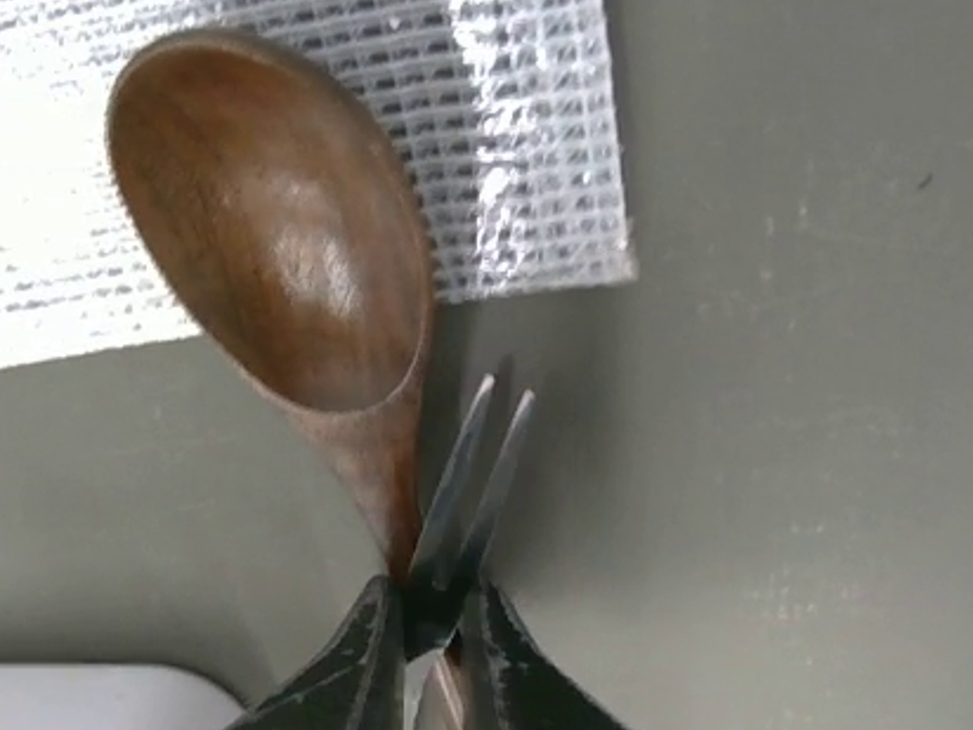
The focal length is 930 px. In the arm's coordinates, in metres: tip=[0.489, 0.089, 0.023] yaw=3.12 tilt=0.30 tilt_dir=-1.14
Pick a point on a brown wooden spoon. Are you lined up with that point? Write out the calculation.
Brown wooden spoon: at (275, 223)
Where the gripper would land: (438, 585)
Error right in the picture ≈ -0.016 m
Error up in the picture ≈ 0.065 m
Picture right, in the arm's axes = (cos(yaw), sin(yaw)) = (cos(3.12), sin(3.12)) = (-1.000, 0.022)
Picture up, in the arm's axes = (-sin(yaw), cos(yaw)) = (-0.022, -1.000)
Move = error right · picture right + error up · picture up = -0.016 · (-1.000, 0.022) + 0.065 · (-0.022, -1.000) = (0.015, -0.065) m
New position = tip + move = (0.489, 0.089) + (0.015, -0.065) = (0.504, 0.024) m
Length of the move = √(0.015² + (-0.065)²) = 0.067 m
Lined up (within 0.02 m)? 0.067 ≥ 0.02, so no
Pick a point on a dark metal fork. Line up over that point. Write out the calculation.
Dark metal fork: at (459, 483)
Where the gripper would land: (438, 585)
Error right in the picture ≈ 0.004 m
Error up in the picture ≈ 0.023 m
Picture right, in the arm's axes = (cos(yaw), sin(yaw)) = (cos(3.12), sin(3.12)) = (-1.000, 0.022)
Picture up, in the arm's axes = (-sin(yaw), cos(yaw)) = (-0.022, -1.000)
Move = error right · picture right + error up · picture up = 0.004 · (-1.000, 0.022) + 0.023 · (-0.022, -1.000) = (-0.005, -0.023) m
New position = tip + move = (0.489, 0.089) + (-0.005, -0.023) = (0.484, 0.066) m
Length of the move = √((-0.005)² + (-0.023)²) = 0.024 m
Already lined up (within 0.02 m)? 0.024 ≥ 0.02, so no
